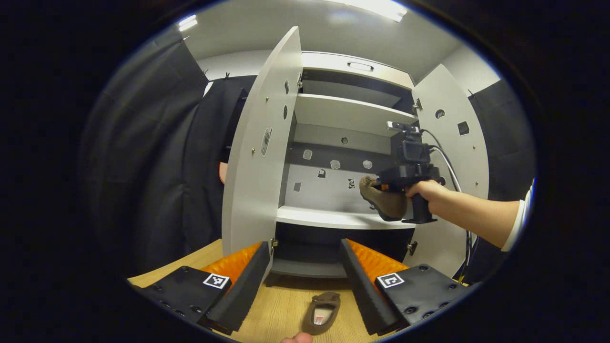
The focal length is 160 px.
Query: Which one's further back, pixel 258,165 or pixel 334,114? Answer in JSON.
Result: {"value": "pixel 334,114"}
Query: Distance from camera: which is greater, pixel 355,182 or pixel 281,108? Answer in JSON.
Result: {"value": "pixel 355,182"}
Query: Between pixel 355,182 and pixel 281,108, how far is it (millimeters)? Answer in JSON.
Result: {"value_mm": 532}
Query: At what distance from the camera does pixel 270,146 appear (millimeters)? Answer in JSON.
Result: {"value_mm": 292}
